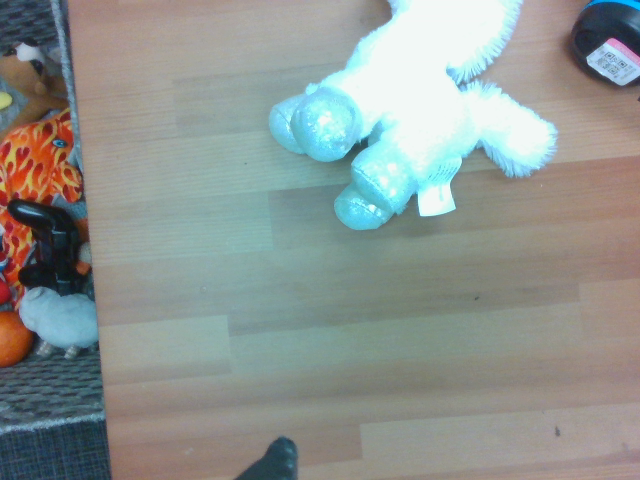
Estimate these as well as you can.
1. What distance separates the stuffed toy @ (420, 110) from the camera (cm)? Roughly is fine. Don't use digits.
thirty-eight centimetres
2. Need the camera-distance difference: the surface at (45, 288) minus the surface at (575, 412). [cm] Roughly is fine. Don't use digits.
forty-six centimetres
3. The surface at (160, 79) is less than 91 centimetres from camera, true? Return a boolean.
true
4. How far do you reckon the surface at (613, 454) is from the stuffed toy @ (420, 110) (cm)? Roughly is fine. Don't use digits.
twenty-eight centimetres
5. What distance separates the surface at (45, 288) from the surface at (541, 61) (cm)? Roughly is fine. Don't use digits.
seventy-five centimetres
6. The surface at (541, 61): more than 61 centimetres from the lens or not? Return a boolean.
false
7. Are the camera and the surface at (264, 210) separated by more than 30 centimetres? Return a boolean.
true
